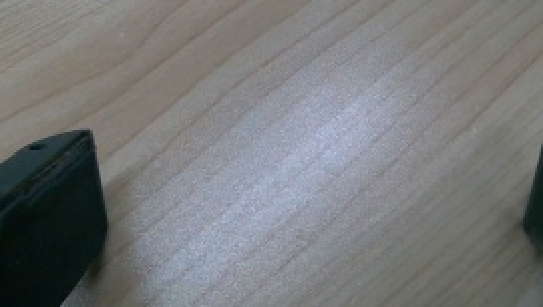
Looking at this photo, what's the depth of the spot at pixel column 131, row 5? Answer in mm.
122 millimeters.
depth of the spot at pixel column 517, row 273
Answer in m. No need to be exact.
0.09 meters.
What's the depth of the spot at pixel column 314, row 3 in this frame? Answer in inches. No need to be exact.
5 inches.
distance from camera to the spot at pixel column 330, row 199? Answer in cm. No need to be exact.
10 centimeters.
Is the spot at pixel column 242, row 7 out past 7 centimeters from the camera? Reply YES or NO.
YES.
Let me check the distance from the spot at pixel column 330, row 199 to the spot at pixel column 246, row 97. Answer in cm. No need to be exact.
3 centimeters.
